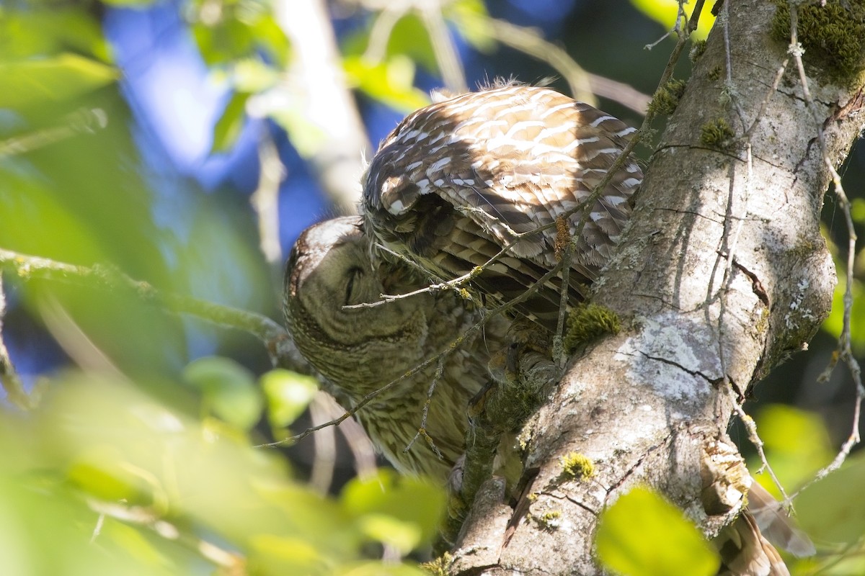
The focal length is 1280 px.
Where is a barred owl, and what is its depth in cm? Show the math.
Position in the image: (502, 191)
Edges: (365, 186), (630, 194)
Span in the image = sqrt((630 - 365)^2 + (194 - 186)^2) = 265 px
Real span ≈ 23.8 cm
Depth = focal length * real span / span in the image = 1280 * 23.8 / 265 = 115.0 cm
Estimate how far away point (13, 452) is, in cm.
58.0
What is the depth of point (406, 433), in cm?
146.6
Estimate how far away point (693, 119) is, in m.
0.892
